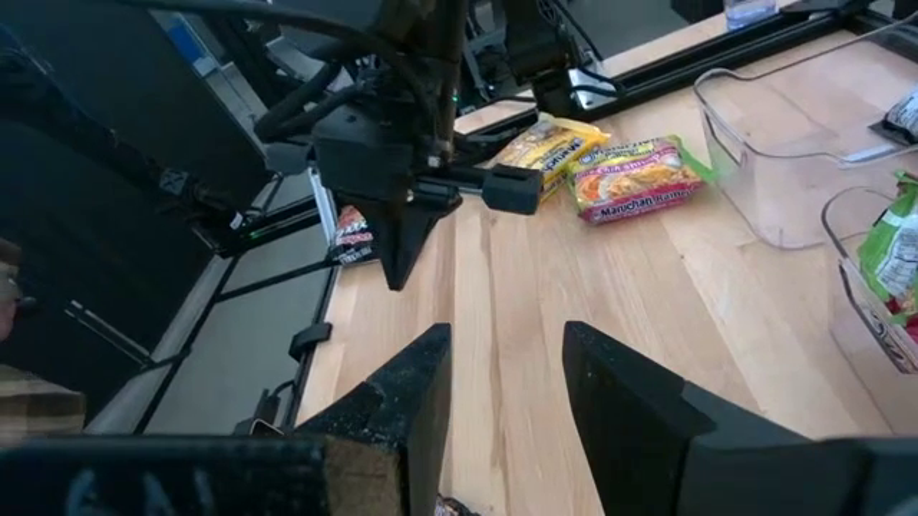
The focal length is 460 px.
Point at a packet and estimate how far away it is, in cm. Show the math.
Pixel: (636, 178)
Edge pixels: (573, 190), (698, 162)
Apparent span = sqrt((698 - 573)**2 + (190 - 162)**2) = 128 px
Physical span ~ 13.3 cm
Depth = focal length * physical span / apparent span = 460 * 13.3 / 128 = 47.8 cm
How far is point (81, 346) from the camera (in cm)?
203.4
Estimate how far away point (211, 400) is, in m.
1.88
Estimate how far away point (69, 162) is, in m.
2.15
